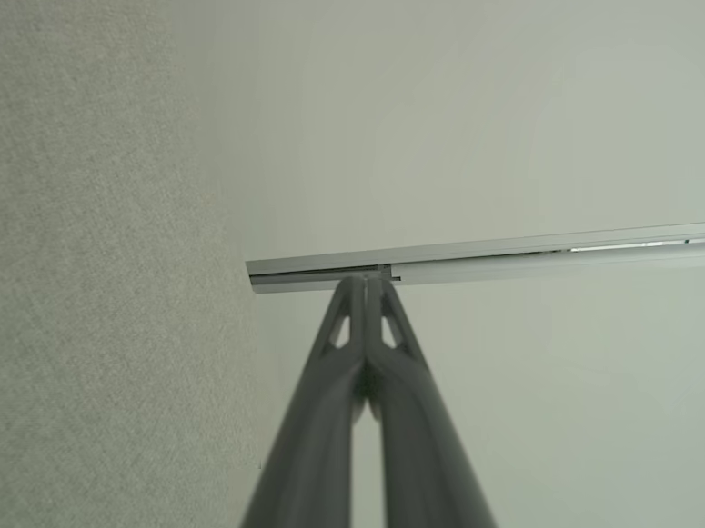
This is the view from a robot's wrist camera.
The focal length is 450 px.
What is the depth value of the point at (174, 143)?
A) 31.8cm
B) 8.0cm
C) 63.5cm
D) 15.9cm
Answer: A) 31.8cm
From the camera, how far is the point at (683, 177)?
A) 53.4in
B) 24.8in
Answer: B) 24.8in
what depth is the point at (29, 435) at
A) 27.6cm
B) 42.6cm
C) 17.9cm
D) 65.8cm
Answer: C) 17.9cm
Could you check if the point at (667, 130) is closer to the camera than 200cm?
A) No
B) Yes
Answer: B) Yes
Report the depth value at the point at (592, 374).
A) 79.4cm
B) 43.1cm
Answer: A) 79.4cm
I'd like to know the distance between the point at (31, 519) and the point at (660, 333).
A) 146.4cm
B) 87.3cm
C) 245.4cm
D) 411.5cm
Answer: B) 87.3cm
